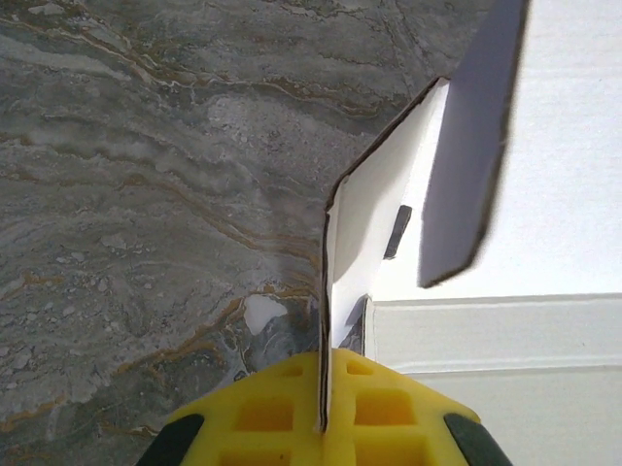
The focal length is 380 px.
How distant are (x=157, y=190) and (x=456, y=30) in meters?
0.337

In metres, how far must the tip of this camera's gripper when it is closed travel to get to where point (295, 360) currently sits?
0.012

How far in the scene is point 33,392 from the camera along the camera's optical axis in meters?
0.142

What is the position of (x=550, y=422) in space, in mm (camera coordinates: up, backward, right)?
(-107, -214, 133)

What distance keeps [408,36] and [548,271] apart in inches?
9.55

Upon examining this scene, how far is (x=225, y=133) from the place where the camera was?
0.222 meters

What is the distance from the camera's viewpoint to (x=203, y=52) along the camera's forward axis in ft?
0.784

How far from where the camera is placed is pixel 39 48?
0.198 metres

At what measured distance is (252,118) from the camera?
0.233 m

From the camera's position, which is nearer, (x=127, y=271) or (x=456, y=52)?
(x=127, y=271)

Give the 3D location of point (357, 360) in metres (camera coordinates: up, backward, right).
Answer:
(-0.028, -0.085, 0.009)

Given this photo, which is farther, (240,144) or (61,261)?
(240,144)

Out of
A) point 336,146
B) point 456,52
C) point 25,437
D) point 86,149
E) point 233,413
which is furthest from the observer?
point 456,52

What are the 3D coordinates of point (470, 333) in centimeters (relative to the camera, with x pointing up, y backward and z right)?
(-5.7, -21.6, 8.8)

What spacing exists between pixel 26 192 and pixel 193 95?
10.1cm

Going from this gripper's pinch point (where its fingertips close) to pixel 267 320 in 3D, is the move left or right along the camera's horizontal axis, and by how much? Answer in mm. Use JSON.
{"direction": "left", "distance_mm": 25}

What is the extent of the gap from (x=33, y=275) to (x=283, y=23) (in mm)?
231

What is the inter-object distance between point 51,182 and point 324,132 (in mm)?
156

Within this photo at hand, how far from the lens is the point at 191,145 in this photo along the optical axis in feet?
0.690

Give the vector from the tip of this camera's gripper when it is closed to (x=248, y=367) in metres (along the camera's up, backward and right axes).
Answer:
(-0.027, -0.083, -0.032)

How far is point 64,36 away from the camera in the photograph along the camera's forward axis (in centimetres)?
20.6

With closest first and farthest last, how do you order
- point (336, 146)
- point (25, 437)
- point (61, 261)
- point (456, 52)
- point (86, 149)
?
point (25, 437)
point (61, 261)
point (86, 149)
point (336, 146)
point (456, 52)

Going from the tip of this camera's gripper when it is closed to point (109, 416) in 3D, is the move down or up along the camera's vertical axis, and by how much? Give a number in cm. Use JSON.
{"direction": "down", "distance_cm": 3.7}

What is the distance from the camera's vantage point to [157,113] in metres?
0.210

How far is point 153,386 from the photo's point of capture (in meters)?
0.158

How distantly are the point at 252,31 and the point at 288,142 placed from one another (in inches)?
3.62

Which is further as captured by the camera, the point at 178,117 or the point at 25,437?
the point at 178,117
